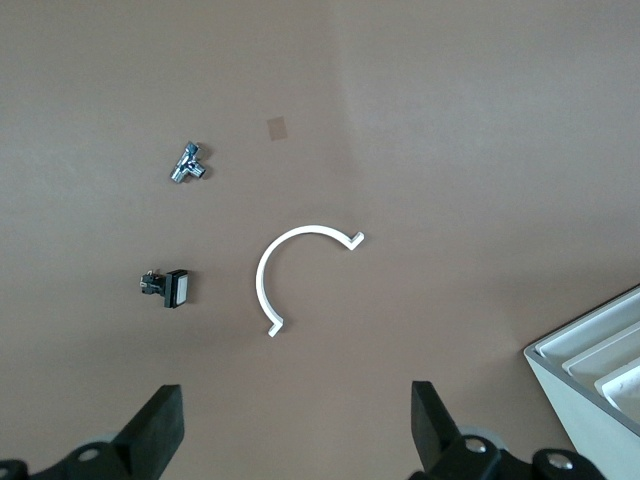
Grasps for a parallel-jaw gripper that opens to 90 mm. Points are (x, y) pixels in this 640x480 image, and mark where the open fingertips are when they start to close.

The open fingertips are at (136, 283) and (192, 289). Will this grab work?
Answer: Yes

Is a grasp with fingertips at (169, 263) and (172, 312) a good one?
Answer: Yes

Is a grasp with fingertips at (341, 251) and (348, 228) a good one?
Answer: Yes

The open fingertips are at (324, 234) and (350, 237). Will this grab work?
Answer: No

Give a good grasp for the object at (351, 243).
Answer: [[335, 248], [339, 222]]

